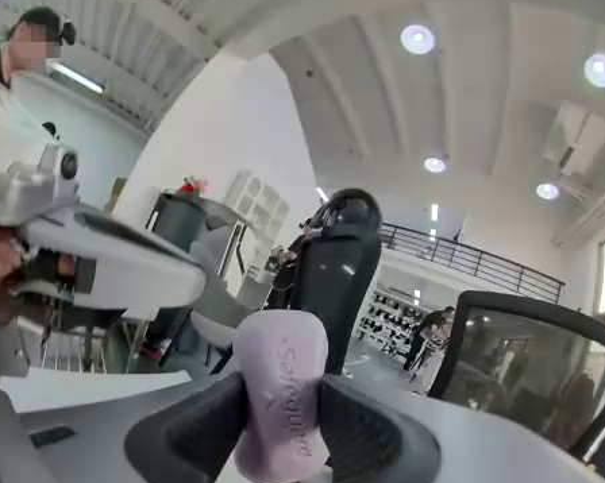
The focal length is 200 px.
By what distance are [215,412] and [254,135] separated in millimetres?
2998

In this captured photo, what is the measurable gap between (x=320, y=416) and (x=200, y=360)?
141.2 cm

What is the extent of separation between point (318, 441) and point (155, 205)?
63.50 inches

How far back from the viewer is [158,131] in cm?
113.8

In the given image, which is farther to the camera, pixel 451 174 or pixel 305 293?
pixel 451 174

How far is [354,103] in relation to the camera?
470.1 cm

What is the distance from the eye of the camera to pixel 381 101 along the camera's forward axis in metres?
4.43

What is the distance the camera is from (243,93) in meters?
2.30

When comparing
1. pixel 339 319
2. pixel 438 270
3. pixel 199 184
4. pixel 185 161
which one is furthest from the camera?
pixel 438 270

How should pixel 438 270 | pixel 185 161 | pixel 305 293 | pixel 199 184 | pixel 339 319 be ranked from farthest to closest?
pixel 438 270, pixel 185 161, pixel 199 184, pixel 305 293, pixel 339 319

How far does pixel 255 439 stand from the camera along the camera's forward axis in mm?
70

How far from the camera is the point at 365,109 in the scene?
478.2 cm

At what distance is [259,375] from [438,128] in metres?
6.13

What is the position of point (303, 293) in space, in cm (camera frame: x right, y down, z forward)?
(0.4, 19.8, 76.3)

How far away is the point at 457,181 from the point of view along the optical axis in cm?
471.1

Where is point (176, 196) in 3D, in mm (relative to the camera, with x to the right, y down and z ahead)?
(-778, -306, 1153)

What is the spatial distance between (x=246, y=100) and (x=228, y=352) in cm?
281.8

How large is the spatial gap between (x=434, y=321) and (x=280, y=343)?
453.4cm

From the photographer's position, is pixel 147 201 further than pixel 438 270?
No

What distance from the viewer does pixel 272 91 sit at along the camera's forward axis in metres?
2.62

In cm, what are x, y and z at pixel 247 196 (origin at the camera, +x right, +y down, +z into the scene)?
(-69.7, -59.6, 259.6)

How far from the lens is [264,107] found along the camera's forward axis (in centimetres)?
259.7
